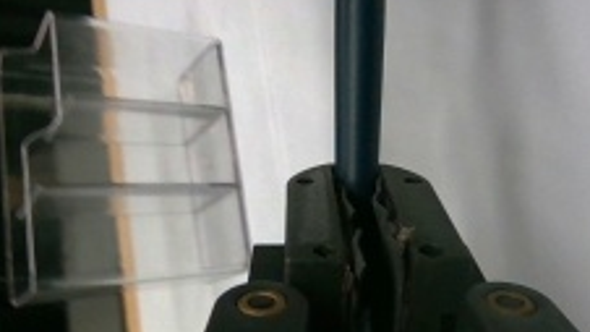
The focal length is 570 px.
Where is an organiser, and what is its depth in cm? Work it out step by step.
Location: (126, 215)
Endpoints: (95, 18), (131, 282)
Span in the image = sqrt((131 - 95)**2 + (282 - 18)**2) = 266 px
True span ~ 12.7 cm
Depth = focal length * true span / span in the image = 570 * 12.7 / 266 = 27.2 cm
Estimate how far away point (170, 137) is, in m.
0.277
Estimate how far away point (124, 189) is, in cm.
25.6
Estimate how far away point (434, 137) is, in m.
0.186
